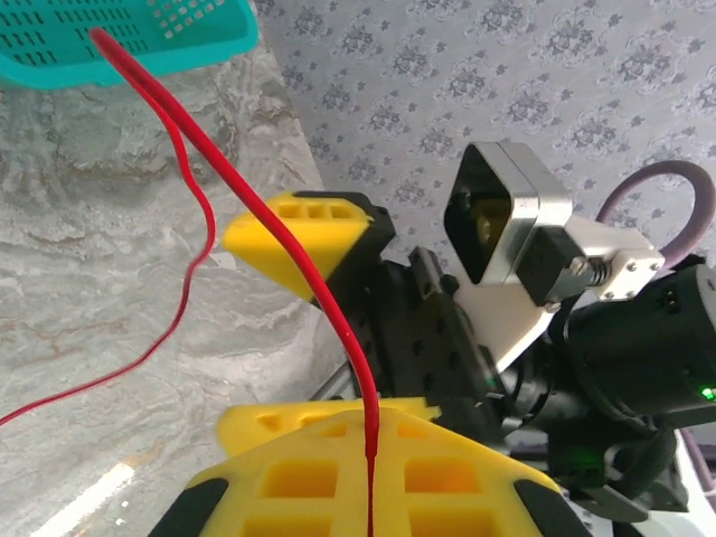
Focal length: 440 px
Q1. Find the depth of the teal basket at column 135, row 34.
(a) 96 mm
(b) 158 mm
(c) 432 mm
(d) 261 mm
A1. c

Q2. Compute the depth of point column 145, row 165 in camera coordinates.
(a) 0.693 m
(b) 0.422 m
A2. b

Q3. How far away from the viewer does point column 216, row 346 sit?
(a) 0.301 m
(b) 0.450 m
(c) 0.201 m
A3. b

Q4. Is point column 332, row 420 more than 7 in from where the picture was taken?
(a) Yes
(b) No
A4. b

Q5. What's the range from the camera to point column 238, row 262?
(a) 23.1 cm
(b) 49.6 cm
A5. b

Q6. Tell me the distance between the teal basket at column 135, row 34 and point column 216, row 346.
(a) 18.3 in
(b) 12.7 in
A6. b

